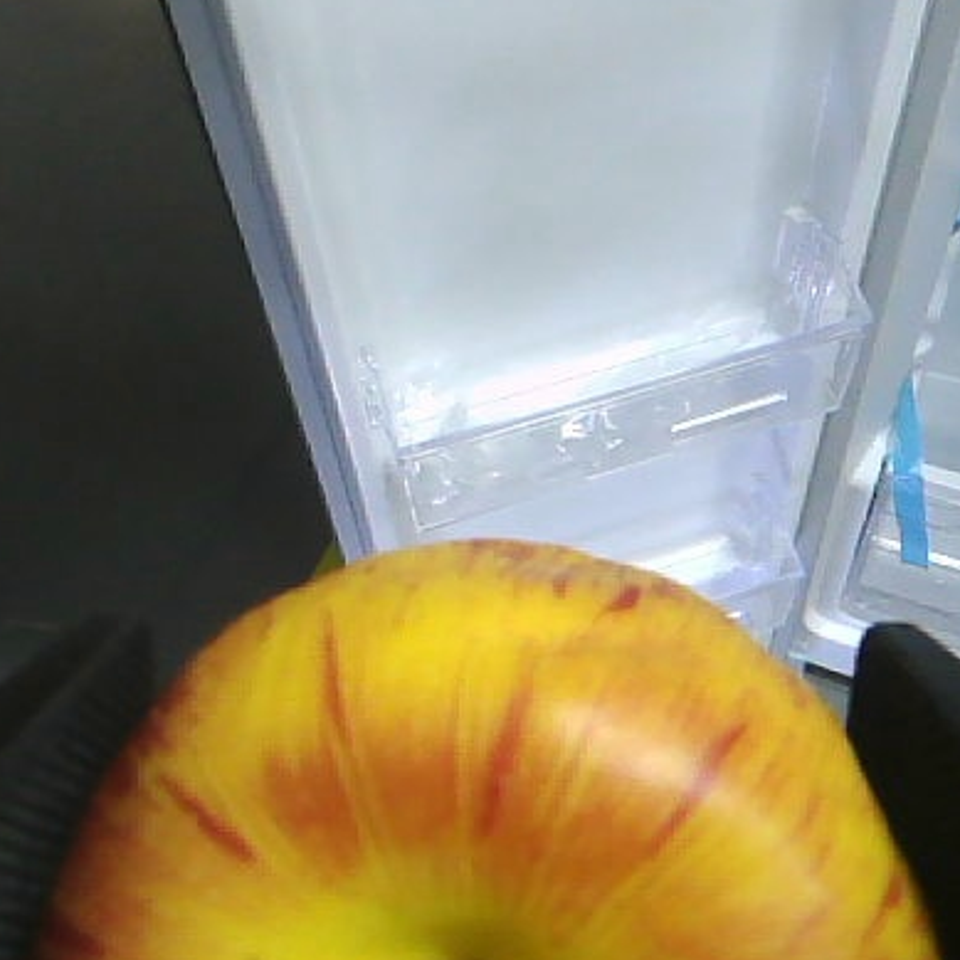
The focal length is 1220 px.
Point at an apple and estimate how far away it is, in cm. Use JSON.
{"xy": [477, 786], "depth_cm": 8.5}
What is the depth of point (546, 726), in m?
0.086
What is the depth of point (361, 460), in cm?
67.7
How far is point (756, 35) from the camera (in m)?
0.597
